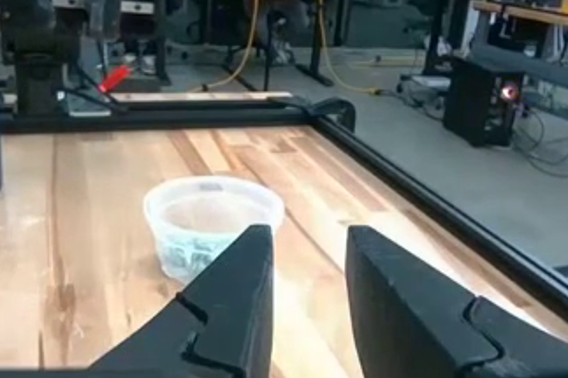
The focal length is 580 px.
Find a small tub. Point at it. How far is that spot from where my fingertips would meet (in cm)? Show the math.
Where the fingertips would meet: pixel (323, 257), depth: about 10.9 cm
Small tub: pixel (203, 208), depth: about 47.3 cm
Forward = object depth - fingertip depth = 47.3 - 10.9 = 36.4 cm
Right of the fingertips: about -6.3 cm
Down from the fingertips: about 2.2 cm
Straight-line distance = sqrt(forward^2 + right^2 + down^2) = sqrt(36.4^2 + (-6.3)^2 + 2.2^2) = 37.0 cm
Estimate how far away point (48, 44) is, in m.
0.670
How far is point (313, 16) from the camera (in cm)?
395.0
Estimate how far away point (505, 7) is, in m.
3.022
